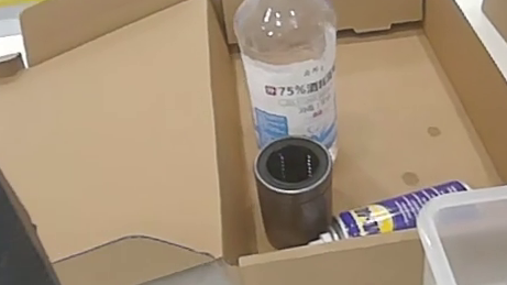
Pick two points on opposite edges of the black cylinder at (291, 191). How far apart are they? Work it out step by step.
True span ~ 4.8 cm
Opposite edges: (257, 197), (331, 186)
Apparent span = sqrt((331 - 257)**2 + (197 - 186)**2) = 75 px
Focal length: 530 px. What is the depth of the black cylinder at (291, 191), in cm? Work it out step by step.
Depth = focal length * true span / apparent span = 530 * 4.8 / 75 = 33.9 cm
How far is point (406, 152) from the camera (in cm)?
43.3
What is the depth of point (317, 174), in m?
0.333
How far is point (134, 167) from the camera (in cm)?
37.7
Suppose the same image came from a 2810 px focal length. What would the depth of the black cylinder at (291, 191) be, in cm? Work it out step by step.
Depth = focal length * true span / apparent span = 2810 * 4.8 / 75 = 179.8 cm
